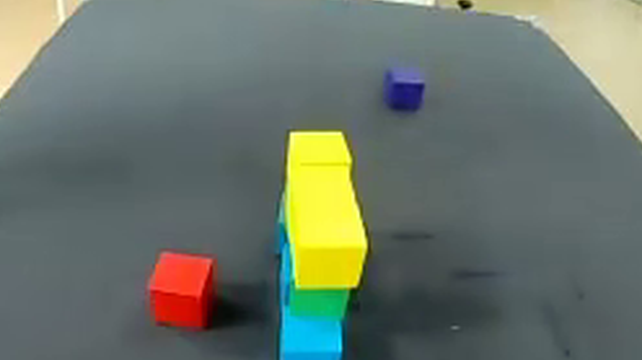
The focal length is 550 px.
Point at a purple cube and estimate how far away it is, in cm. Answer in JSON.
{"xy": [407, 81], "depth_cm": 50.5}
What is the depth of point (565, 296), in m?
0.345
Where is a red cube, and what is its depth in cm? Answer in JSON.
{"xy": [182, 281], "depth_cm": 29.6}
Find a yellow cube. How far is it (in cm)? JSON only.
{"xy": [327, 224], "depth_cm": 25.1}
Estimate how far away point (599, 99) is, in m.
0.587
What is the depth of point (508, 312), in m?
0.333
